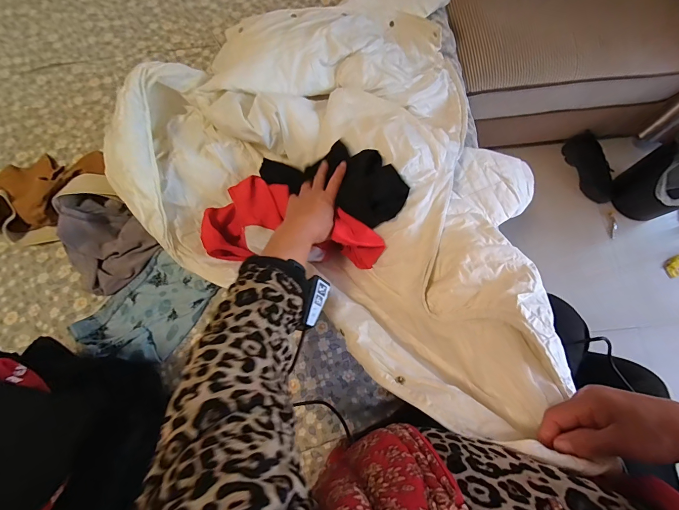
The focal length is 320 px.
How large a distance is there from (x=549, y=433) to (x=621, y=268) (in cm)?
118.1

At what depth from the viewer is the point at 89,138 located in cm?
66.8

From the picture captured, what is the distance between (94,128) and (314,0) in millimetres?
562

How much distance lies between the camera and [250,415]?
0.235 m

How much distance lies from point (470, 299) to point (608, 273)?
1.091 m

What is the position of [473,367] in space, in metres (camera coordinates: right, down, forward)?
(0.168, 0.140, 0.393)

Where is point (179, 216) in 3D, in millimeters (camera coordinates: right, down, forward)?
(-268, -66, 553)

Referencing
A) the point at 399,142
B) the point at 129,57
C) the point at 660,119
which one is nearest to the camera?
the point at 399,142

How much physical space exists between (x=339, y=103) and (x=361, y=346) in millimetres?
418

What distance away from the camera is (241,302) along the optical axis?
1.099 feet

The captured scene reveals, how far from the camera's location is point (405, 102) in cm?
60.2

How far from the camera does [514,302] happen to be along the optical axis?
1.227 ft

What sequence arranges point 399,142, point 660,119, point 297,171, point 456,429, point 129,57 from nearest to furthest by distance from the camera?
point 456,429, point 399,142, point 297,171, point 129,57, point 660,119

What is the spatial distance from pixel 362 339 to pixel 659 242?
1.403m

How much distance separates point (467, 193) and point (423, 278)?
0.784 feet

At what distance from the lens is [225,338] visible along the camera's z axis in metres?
0.297

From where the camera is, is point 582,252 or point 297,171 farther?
point 582,252

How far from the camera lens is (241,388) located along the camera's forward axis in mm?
249

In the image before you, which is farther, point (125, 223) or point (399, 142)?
point (125, 223)

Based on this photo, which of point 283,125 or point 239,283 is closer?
point 239,283

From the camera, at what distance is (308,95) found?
23.69 inches

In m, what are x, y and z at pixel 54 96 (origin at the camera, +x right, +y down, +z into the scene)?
(-0.606, -0.339, 0.707)

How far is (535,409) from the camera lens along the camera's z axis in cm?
33.4
